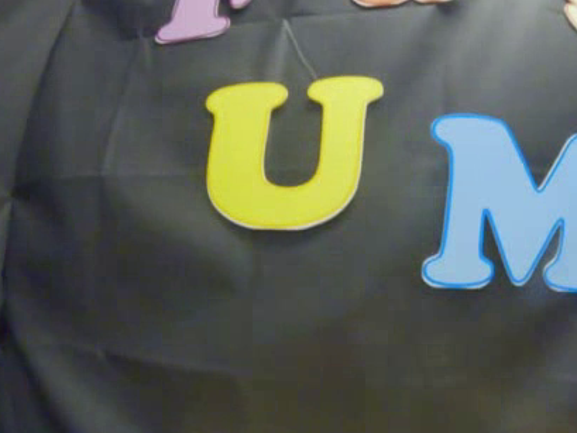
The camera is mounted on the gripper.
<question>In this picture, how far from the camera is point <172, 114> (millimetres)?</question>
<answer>Roughly 982 millimetres</answer>
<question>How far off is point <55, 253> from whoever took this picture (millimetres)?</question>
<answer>Roughly 987 millimetres</answer>
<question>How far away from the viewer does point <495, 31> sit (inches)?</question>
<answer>Roughly 32.4 inches</answer>
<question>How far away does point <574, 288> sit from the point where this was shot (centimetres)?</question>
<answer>Roughly 67.1 centimetres</answer>
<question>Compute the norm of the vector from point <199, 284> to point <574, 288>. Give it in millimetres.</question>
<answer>Roughly 706 millimetres</answer>
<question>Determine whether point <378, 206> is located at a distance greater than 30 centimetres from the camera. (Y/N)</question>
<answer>Y</answer>
